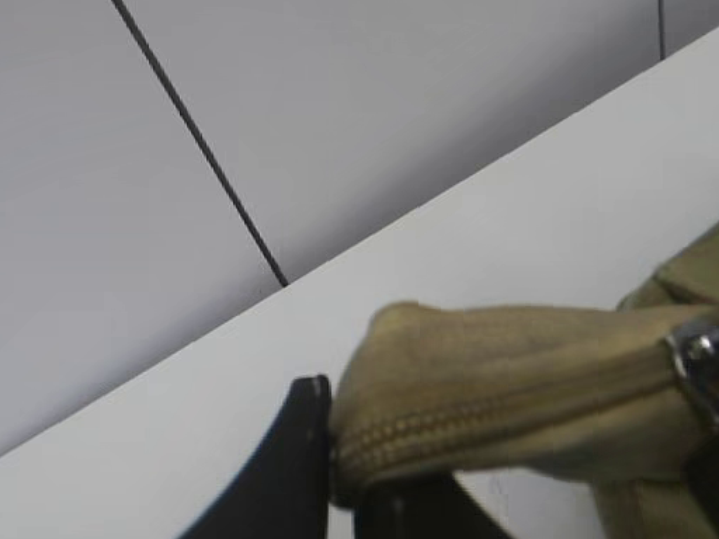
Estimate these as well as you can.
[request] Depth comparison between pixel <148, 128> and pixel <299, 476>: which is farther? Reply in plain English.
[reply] Pixel <148, 128> is farther.
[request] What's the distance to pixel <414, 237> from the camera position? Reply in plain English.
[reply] Its depth is about 496 millimetres.
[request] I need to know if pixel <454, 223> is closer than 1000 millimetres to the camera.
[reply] Yes
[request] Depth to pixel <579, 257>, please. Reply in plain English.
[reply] Estimated at 437 millimetres.
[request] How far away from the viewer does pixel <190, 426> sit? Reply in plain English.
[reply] 445 millimetres from the camera.
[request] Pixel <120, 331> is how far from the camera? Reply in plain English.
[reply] The camera is 488 millimetres from pixel <120, 331>.
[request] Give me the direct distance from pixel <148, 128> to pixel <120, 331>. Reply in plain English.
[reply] Around 153 millimetres.
